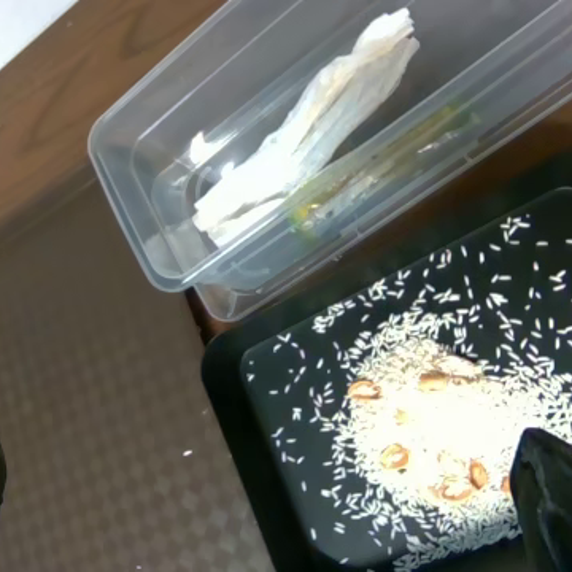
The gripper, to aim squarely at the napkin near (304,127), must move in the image up.
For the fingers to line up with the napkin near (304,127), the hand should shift 35 mm right.
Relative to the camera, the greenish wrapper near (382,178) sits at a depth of 326 mm.
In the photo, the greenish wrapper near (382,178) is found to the right of the gripper.
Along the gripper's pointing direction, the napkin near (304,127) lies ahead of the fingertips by 298 mm.
